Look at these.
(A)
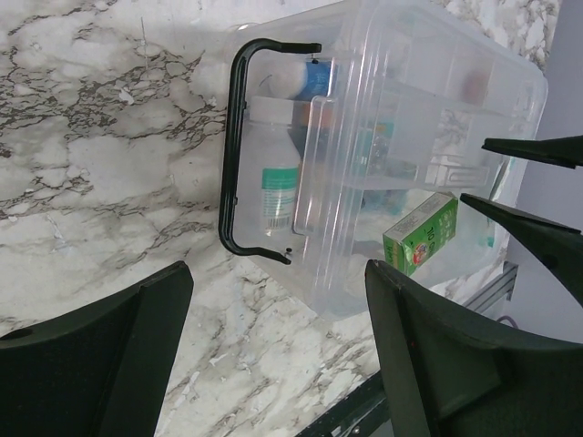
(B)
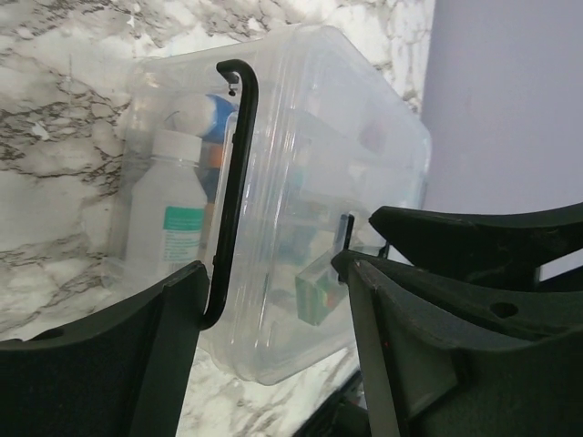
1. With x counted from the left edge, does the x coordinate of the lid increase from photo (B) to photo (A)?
yes
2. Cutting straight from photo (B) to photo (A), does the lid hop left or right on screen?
right
